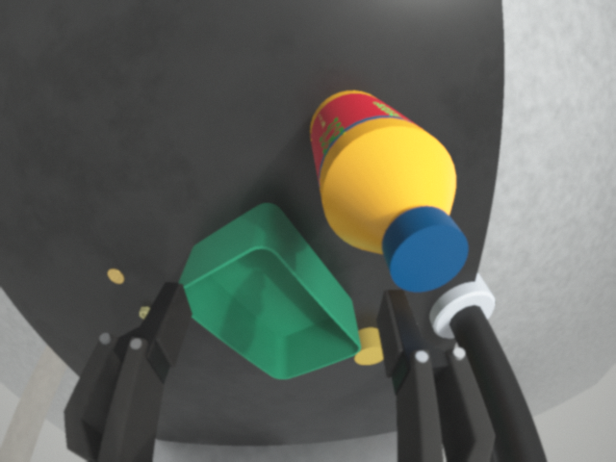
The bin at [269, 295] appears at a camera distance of 0.33 metres.
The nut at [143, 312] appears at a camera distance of 0.34 metres.
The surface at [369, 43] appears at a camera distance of 0.20 metres.
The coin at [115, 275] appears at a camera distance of 0.31 metres.
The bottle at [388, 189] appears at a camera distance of 0.11 metres.
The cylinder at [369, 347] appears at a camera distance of 0.35 metres.
